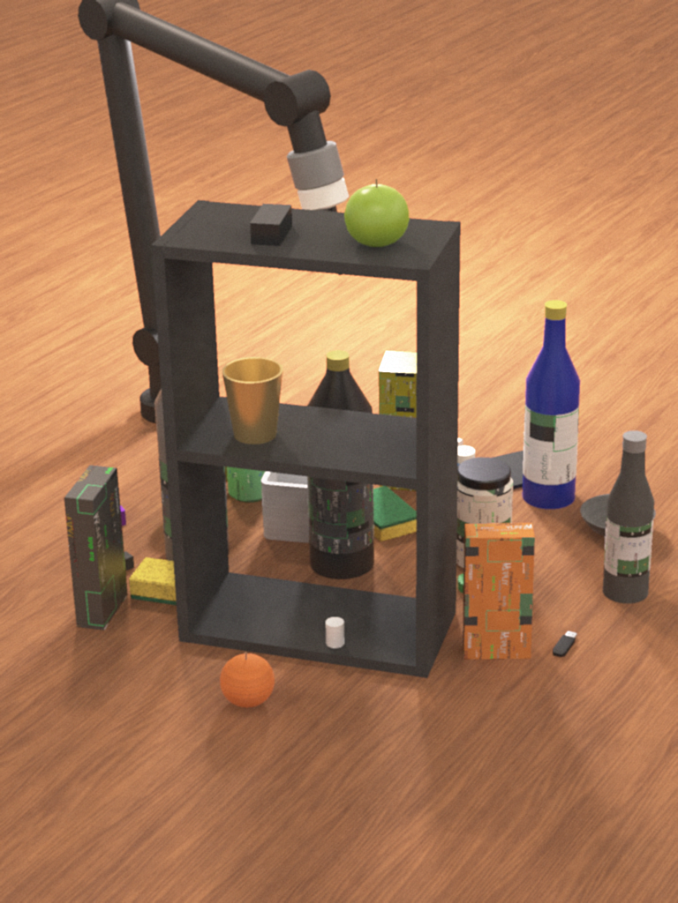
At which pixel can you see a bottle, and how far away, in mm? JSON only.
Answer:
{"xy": [629, 526], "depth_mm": 2384}

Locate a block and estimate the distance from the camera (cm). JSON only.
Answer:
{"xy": [271, 224], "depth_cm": 210.9}

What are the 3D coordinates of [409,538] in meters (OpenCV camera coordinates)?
(0.098, 0.121, 2.599)

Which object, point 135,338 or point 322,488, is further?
point 135,338

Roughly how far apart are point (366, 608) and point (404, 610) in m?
0.049

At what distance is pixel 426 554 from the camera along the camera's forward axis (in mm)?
2213

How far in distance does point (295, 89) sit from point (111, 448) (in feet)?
2.228

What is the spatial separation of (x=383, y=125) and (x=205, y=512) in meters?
2.083

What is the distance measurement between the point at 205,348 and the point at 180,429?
0.116 m

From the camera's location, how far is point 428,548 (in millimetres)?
2212

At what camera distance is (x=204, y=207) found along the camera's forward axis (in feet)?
7.340

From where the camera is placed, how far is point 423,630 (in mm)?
2264

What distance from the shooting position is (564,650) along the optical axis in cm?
232.9

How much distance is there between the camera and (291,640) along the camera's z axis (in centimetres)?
234.8

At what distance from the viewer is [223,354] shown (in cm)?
315.9

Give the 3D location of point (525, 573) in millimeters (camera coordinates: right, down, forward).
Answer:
(227, 149, 2270)

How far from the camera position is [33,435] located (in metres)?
2.904

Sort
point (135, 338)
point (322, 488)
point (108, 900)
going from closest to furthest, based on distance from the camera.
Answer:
point (108, 900), point (322, 488), point (135, 338)
